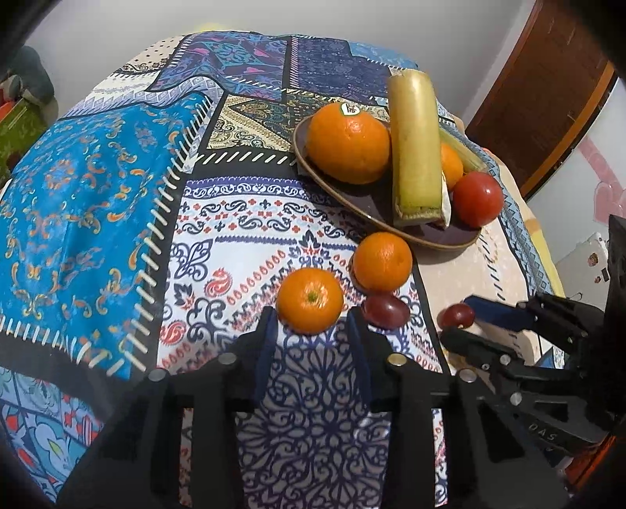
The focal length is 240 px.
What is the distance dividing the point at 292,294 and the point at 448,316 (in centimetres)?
10.4

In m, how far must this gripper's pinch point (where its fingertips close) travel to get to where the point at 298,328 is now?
0.018

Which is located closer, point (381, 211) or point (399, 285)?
point (399, 285)

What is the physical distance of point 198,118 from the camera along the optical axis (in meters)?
0.179

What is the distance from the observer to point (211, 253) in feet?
0.435

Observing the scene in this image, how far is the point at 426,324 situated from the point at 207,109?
10.51 inches

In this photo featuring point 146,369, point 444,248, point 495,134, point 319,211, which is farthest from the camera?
point 495,134

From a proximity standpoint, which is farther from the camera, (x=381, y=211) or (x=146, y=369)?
(x=381, y=211)

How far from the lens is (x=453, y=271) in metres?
0.168

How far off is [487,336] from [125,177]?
30.6 centimetres

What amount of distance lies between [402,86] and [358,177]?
0.239ft

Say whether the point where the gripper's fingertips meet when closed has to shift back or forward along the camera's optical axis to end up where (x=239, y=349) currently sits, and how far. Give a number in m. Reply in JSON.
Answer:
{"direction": "back", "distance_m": 0.046}

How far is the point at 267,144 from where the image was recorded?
192 millimetres

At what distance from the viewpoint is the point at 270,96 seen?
257mm

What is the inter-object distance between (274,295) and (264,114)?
201 mm

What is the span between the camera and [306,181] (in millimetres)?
177

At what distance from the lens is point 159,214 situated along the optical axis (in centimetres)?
13.1

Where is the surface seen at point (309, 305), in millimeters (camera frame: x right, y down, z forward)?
(-2, 24, 110)

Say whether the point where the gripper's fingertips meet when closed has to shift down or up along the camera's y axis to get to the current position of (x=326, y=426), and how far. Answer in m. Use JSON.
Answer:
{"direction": "down", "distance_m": 0.052}

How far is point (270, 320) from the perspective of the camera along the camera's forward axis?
10.9 cm

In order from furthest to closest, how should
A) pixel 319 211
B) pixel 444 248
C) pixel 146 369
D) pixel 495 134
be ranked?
pixel 495 134 → pixel 319 211 → pixel 444 248 → pixel 146 369

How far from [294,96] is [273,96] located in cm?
3.1

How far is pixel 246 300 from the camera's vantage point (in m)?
0.125

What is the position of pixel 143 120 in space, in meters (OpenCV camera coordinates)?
(-0.166, -0.129, 0.164)

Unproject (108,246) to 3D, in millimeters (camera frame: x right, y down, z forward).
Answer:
(-132, -4, 113)

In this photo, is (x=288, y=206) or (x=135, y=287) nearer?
(x=135, y=287)

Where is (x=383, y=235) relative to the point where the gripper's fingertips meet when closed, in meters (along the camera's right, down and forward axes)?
(0.041, -0.045, 0.007)
